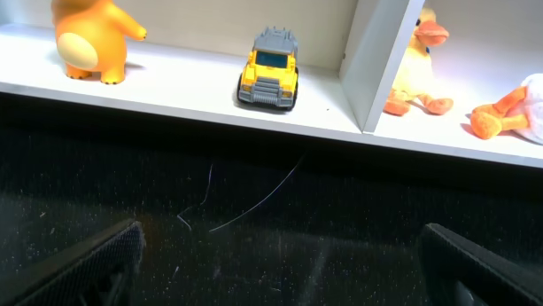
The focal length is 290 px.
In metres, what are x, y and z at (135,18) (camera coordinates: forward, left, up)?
(0.434, 0.210, 0.207)

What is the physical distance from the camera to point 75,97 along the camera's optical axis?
290 mm

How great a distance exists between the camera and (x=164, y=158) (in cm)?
37.1

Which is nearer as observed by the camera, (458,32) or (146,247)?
(146,247)

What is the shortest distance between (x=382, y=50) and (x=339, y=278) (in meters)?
0.224

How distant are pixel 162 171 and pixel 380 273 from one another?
26.6 centimetres

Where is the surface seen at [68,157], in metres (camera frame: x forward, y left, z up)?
(0.343, 0.250, -0.005)

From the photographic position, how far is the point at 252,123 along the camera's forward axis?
0.301 metres

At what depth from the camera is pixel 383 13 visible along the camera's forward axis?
0.971 feet

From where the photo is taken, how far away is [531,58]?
1.346ft

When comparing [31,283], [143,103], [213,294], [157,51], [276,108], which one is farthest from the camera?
[157,51]

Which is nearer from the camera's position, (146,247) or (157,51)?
(146,247)

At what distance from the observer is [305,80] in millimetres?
420

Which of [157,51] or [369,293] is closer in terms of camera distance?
[369,293]

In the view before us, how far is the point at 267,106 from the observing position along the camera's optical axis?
1.051ft

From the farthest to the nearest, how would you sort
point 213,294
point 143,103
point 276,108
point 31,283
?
point 276,108
point 143,103
point 213,294
point 31,283

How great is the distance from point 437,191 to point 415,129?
0.411ft

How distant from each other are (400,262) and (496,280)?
25.6cm

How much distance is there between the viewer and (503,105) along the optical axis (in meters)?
0.333

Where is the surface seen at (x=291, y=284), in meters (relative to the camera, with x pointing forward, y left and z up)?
(0.252, -0.018, -0.115)

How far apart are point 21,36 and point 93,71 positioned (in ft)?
0.604

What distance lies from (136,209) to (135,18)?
0.309m

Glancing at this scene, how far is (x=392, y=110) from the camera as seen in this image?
14.00 inches
